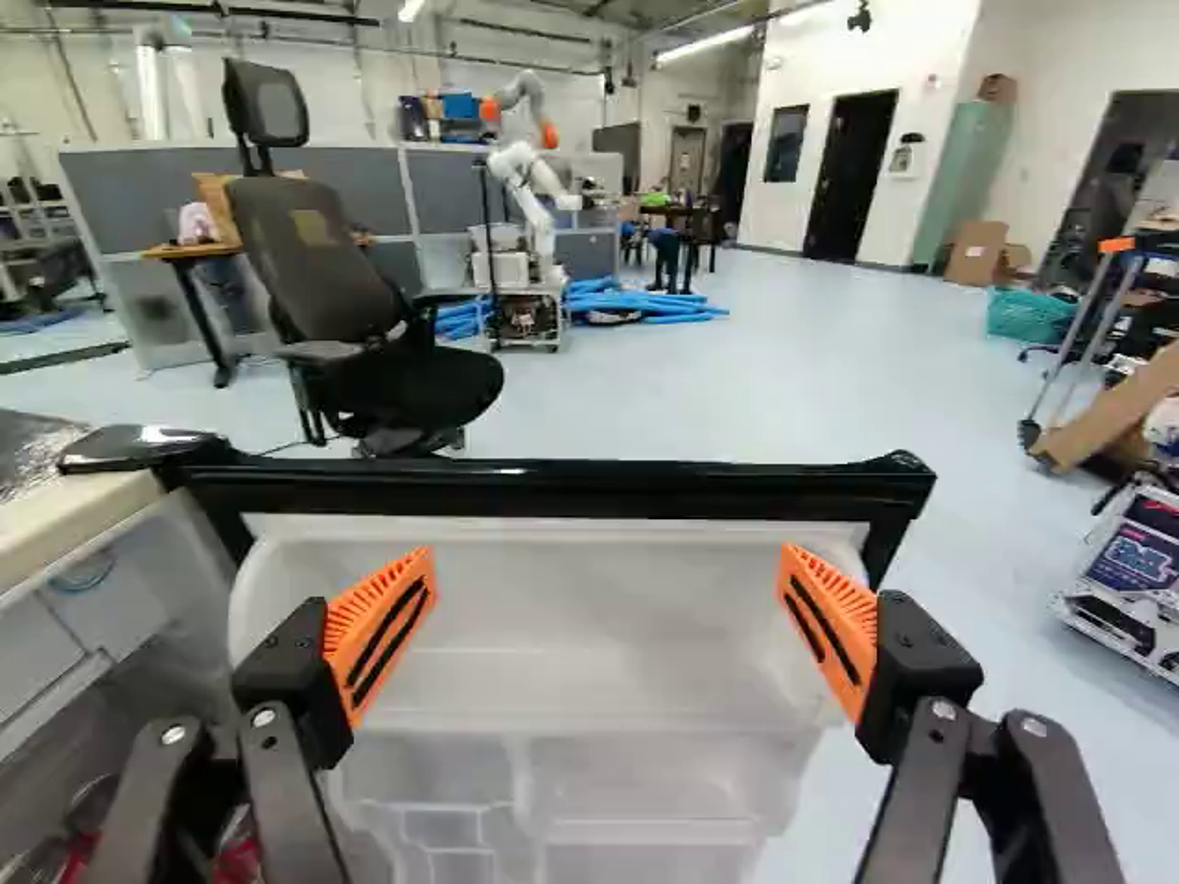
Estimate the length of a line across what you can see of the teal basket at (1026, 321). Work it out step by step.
True size ~ 34.5 cm
Edge pixels: (1022, 341), (1033, 292)
Apparent size = sqrt((1033 - 1022)**2 + (341 - 292)**2) = 50 px
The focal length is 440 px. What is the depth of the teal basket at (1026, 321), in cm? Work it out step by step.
Distance from the camera = focal length * true size / apparent size = 440 * 34.5 / 50 = 303.6 cm
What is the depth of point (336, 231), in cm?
129.4
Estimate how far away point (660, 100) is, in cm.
780.2
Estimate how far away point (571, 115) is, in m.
7.655
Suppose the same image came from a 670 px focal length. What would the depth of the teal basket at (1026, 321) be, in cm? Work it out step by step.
Distance from the camera = focal length * true size / apparent size = 670 * 34.5 / 50 = 462.3 cm
